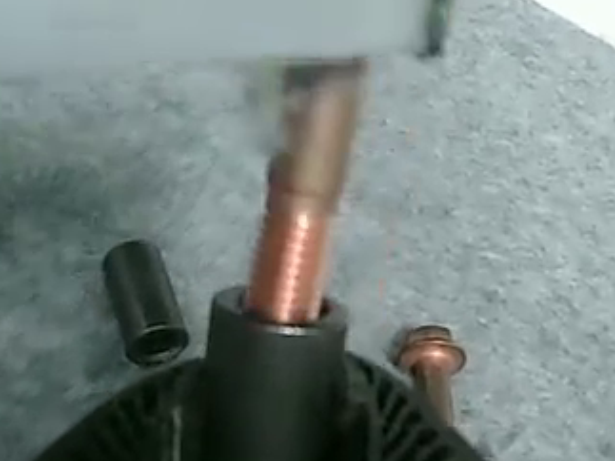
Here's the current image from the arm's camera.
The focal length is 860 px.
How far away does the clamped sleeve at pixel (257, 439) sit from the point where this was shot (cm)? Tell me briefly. Depth: 11.4 centimetres.
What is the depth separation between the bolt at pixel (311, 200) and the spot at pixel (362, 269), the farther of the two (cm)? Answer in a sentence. It's 17.6 centimetres farther away.
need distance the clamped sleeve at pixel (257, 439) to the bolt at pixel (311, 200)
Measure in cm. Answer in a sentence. The distance is about 3.2 centimetres.
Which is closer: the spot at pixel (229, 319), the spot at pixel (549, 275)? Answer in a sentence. The spot at pixel (229, 319) is the nearer one.
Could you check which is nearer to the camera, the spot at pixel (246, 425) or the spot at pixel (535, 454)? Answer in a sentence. It looks like the spot at pixel (246, 425) is nearer.
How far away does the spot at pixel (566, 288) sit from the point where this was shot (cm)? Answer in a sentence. The depth is 30.9 centimetres.
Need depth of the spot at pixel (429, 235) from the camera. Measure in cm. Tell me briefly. 31.0 centimetres, roughly.
